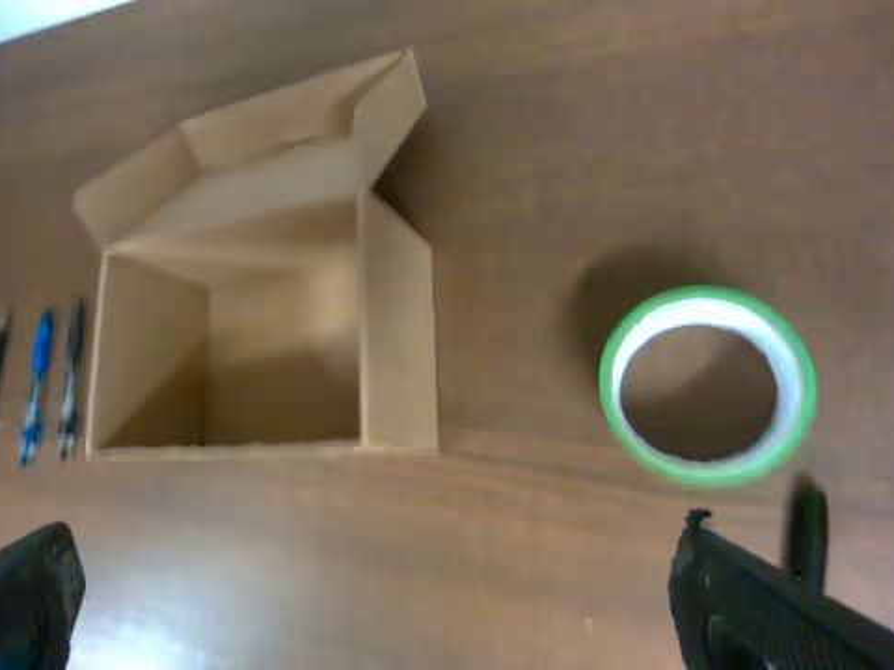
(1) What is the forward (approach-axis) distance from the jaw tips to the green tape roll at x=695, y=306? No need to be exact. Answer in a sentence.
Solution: Only counting the approach direction, the green tape roll is forward of the fingertip plane by 20 centimeters.
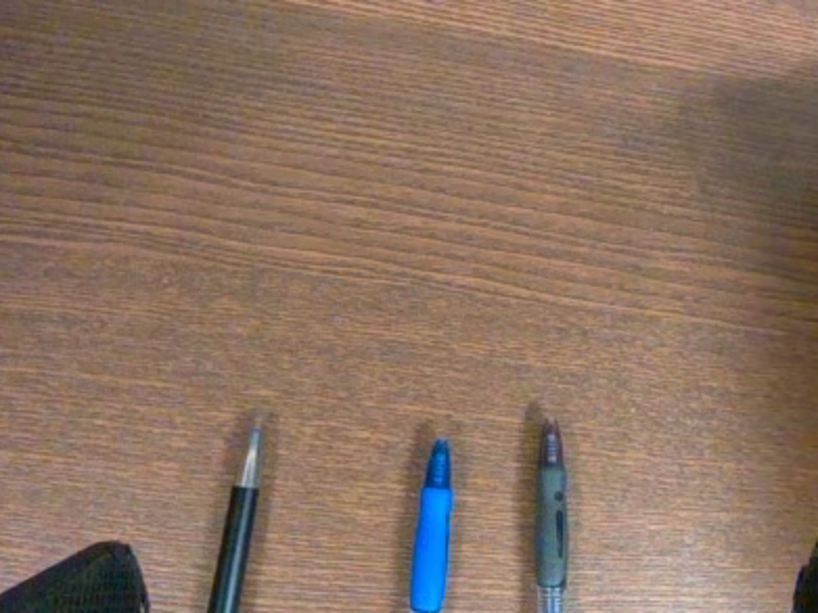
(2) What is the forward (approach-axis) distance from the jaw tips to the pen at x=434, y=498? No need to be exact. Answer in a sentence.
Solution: Only counting the approach direction, the pen at x=434, y=498 is forward of the fingertip plane by 11 centimeters.
